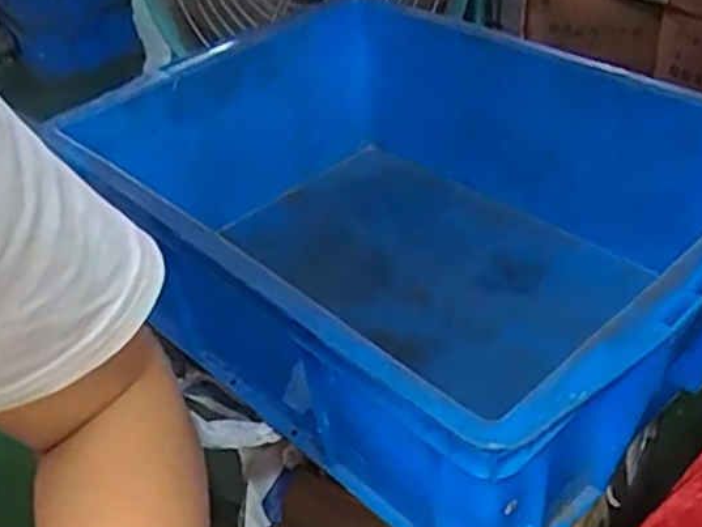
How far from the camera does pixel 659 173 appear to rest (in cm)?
62.9

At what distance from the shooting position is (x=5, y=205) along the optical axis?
25.0cm

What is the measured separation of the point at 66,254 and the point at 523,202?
0.555m

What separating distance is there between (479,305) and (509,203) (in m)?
0.156

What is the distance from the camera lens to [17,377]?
292 millimetres

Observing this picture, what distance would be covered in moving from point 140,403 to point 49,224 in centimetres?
11.2

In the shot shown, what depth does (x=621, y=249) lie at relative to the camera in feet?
2.285

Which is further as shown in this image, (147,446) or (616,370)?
(616,370)

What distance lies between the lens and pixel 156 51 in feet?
9.272

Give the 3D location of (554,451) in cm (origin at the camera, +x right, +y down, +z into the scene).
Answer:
(11.8, 10.8, 43.3)

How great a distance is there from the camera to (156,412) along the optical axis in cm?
35.2

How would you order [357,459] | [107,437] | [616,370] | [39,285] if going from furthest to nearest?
[357,459], [616,370], [107,437], [39,285]

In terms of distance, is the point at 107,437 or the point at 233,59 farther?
the point at 233,59

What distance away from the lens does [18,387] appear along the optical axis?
0.298 meters

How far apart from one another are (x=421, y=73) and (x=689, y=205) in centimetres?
30.1

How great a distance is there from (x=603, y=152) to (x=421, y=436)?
1.205 feet

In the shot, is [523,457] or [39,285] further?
[523,457]

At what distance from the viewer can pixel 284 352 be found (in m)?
0.527

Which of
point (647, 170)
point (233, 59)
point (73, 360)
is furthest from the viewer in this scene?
point (233, 59)

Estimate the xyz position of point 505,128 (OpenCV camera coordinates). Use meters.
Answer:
(0.146, -0.125, 0.741)

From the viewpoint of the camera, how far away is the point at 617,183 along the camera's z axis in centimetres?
67.0

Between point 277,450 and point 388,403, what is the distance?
34.1cm

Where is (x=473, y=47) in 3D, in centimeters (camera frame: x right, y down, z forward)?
(11.4, -19.5, 73.0)
